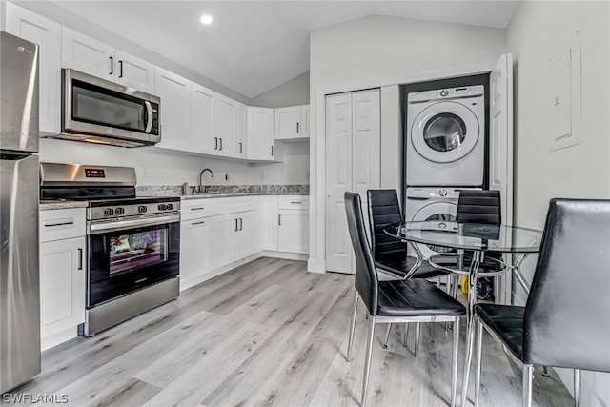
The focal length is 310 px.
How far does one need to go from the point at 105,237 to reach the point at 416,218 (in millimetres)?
2819

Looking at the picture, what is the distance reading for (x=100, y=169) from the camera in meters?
2.57

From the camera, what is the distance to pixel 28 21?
6.61 feet

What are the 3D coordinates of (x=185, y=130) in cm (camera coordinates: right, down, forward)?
(-129, -79, 330)

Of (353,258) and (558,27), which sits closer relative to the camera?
(558,27)

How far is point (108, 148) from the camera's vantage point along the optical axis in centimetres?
291

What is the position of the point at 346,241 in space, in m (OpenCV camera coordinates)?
(0.49, 0.45, 3.62)

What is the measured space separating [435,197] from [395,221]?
0.87 meters

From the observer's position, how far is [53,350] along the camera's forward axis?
6.28ft

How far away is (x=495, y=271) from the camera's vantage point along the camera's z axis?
1.97m

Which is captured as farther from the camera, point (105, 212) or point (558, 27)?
point (105, 212)

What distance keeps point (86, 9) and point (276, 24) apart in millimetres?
1869

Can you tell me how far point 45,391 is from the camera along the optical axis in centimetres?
153

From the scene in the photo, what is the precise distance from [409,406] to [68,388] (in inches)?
66.8

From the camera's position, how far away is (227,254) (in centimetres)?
360

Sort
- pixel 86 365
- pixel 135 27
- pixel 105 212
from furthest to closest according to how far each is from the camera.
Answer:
pixel 135 27
pixel 105 212
pixel 86 365

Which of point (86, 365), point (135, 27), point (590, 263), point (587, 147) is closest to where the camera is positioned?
point (590, 263)

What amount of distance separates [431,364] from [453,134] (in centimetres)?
224

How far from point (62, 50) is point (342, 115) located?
8.53 ft

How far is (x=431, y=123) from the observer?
3186 millimetres

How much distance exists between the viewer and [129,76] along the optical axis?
2.70 meters

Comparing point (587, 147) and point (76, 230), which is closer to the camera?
point (587, 147)

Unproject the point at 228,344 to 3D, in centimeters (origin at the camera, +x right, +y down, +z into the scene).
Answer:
(-50, 92, 199)
